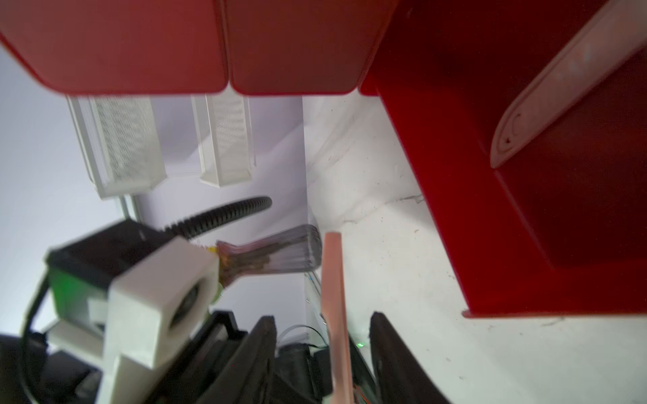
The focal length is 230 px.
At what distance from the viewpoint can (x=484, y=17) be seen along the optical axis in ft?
0.439

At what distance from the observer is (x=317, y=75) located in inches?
4.80

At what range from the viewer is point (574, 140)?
0.347 feet

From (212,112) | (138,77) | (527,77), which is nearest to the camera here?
(138,77)

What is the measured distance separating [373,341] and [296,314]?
69.7cm

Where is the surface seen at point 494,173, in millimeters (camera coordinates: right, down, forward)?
(106, -14, 137)

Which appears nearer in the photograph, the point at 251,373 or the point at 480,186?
the point at 251,373

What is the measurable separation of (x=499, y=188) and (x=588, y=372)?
0.092 meters

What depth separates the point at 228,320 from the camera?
15.0cm

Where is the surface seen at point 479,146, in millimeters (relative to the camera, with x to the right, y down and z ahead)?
(100, -30, 142)

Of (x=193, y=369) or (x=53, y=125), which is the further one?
(x=53, y=125)

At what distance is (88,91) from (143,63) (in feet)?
0.093

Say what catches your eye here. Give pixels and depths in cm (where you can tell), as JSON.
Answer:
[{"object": "held knife", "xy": [332, 296]}, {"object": "open bottom drawer", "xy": [490, 245], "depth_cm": 11.7}]

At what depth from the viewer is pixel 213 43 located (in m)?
0.096

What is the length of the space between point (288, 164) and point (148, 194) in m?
0.320

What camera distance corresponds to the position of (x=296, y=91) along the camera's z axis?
0.127 meters

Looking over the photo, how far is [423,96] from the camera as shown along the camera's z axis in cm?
14.7

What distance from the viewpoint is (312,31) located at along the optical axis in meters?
0.102
